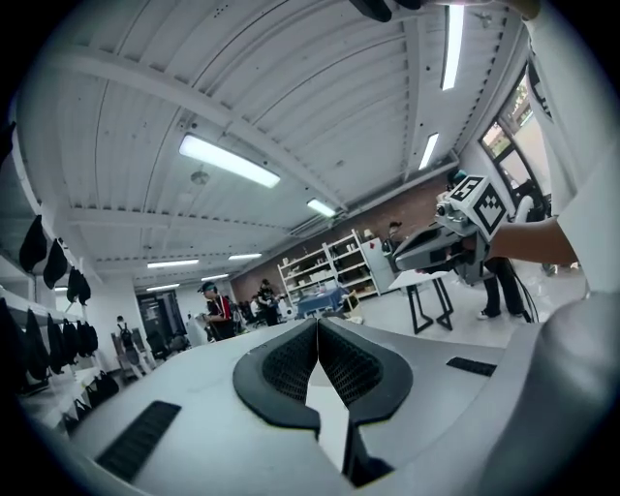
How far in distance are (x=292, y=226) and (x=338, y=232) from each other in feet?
4.934

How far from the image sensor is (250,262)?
513.9 cm

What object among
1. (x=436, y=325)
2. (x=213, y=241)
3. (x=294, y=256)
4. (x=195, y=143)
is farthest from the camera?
(x=294, y=256)

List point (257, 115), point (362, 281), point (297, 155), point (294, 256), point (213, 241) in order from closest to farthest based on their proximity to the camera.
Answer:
1. point (257, 115)
2. point (297, 155)
3. point (213, 241)
4. point (362, 281)
5. point (294, 256)

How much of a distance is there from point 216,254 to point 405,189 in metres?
6.162

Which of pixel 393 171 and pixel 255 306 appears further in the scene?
pixel 255 306

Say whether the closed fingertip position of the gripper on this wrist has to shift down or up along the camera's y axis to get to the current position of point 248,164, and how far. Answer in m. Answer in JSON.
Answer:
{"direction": "up", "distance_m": 0.930}

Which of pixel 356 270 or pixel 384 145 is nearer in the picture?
pixel 384 145

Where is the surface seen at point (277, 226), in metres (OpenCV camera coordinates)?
(-1.070, -0.609, 4.211)

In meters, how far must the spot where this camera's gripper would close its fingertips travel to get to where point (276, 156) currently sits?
1.940

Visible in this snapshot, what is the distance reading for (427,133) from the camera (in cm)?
206.5

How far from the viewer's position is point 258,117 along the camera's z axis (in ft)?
3.916

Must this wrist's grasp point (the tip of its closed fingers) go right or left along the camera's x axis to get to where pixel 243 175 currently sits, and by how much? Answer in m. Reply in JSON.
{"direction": "left", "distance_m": 0.806}

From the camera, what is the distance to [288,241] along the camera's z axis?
198.64 inches

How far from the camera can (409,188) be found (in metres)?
3.819

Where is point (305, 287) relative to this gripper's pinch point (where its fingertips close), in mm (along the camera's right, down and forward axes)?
(-278, 1252, 4522)

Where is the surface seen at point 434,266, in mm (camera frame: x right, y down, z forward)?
(189, 32, 192)

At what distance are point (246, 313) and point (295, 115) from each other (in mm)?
6434

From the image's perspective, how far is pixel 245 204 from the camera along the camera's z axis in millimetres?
2637

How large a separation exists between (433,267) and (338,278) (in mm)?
4252

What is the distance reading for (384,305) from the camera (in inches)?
118.34

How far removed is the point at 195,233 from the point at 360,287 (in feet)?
14.675

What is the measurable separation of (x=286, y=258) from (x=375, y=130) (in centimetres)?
433.1

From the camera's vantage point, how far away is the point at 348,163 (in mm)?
2548

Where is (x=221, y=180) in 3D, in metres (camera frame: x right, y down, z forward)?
(-1.342, -0.962, 1.817)

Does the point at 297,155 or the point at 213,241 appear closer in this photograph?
the point at 297,155

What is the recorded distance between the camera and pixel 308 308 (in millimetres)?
2885
